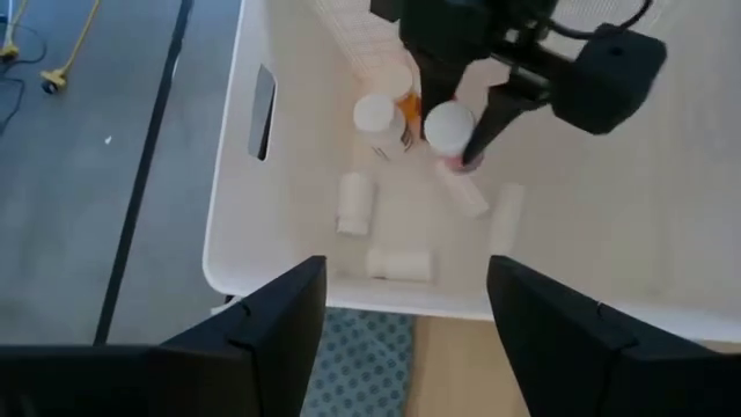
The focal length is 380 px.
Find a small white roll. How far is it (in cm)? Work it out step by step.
Pixel: (356, 183)
Opposite edges: (352, 234), (358, 173)
Apparent span = √((358 - 352)² + (234 - 173)²) = 61 px
True span ≈ 7.1 cm
Distance = focal length · true span / apparent span = 380 · 7.1 / 61 = 44.2 cm
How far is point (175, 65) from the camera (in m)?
1.716
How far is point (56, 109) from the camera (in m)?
1.861
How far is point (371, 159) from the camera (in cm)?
45.9
